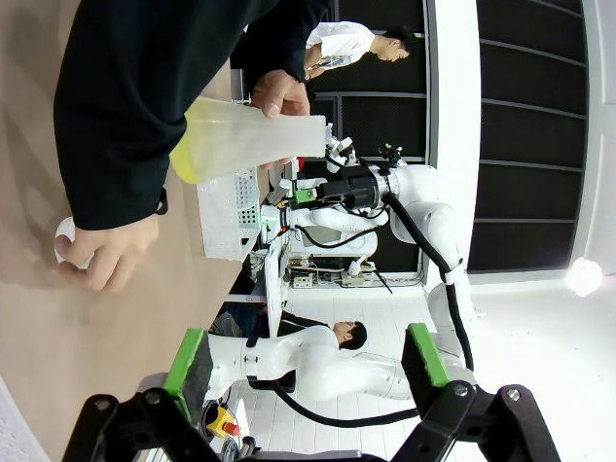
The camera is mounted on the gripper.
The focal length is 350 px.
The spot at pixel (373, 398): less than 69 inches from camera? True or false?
False

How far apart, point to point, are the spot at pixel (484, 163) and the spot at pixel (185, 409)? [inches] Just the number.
195.2

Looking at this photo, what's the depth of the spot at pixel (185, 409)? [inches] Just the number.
4.0

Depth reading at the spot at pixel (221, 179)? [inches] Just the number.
23.6

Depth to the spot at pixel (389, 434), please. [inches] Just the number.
105.4

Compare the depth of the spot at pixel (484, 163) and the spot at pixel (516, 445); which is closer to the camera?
spot at pixel (516, 445)

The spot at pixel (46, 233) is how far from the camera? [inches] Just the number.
9.3

